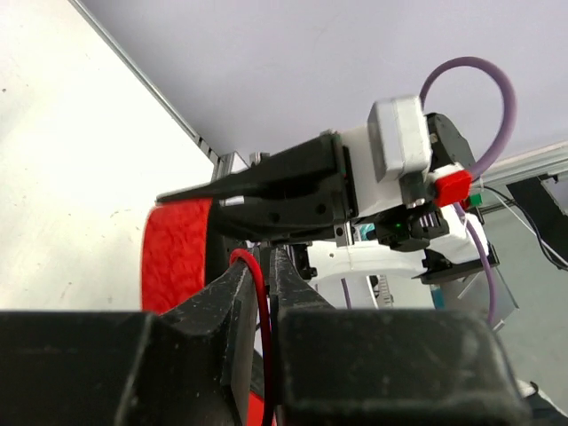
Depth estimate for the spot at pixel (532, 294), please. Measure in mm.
2039
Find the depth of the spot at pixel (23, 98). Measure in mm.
359
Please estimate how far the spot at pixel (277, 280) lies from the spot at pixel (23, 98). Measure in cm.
39.5
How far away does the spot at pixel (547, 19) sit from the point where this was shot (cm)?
52.8
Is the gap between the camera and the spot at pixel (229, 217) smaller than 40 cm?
yes
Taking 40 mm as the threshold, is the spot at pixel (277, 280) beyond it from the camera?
yes
